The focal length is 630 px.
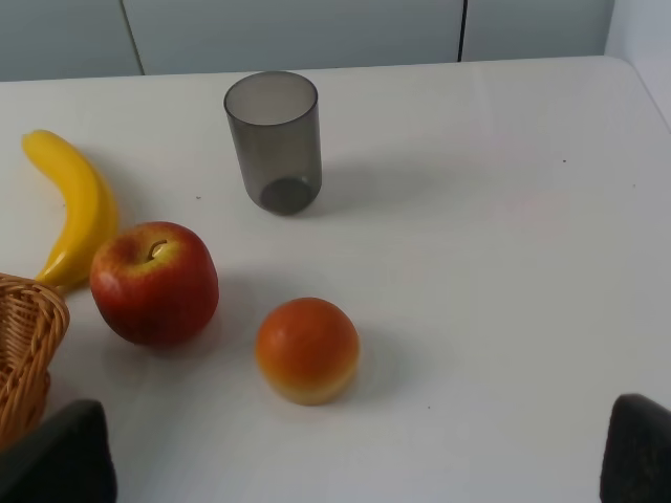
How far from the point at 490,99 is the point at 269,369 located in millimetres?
363

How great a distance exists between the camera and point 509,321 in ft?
1.430

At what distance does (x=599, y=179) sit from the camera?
20.66 inches

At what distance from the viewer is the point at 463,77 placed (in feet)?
2.069

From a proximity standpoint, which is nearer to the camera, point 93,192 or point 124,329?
point 124,329

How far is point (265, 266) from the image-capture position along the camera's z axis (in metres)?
0.477

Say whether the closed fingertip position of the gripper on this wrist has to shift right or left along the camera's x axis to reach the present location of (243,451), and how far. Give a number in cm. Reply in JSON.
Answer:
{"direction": "left", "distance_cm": 5.9}

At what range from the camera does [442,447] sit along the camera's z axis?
1.240ft

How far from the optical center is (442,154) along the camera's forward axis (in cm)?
55.4

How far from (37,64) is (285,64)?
295mm

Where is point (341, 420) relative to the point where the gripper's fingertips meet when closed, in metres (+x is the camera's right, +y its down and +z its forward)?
(0.000, 0.071, 0.272)

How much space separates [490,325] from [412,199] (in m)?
0.133

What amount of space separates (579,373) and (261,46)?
0.520 meters

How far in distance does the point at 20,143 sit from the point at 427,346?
42.1cm

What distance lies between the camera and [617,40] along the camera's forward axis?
0.687m

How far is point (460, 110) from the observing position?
595 millimetres

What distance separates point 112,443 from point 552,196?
1.223 feet

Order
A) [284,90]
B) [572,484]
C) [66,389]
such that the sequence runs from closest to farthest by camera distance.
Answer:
[572,484] → [66,389] → [284,90]

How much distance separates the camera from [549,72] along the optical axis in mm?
629

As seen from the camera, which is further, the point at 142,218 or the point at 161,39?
the point at 161,39

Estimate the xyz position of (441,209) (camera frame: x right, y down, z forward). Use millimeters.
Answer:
(88, -38, 510)

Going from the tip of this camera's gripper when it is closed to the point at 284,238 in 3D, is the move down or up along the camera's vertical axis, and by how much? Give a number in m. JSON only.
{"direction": "up", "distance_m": 0.044}

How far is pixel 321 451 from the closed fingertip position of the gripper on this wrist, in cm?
27.4

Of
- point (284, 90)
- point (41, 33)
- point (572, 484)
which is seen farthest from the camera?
point (41, 33)

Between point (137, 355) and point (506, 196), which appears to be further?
point (506, 196)

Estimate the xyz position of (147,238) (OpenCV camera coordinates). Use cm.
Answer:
(-12.0, -1.1, 40.9)

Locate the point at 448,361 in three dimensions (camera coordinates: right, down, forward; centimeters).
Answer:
(7.6, 6.9, 41.7)
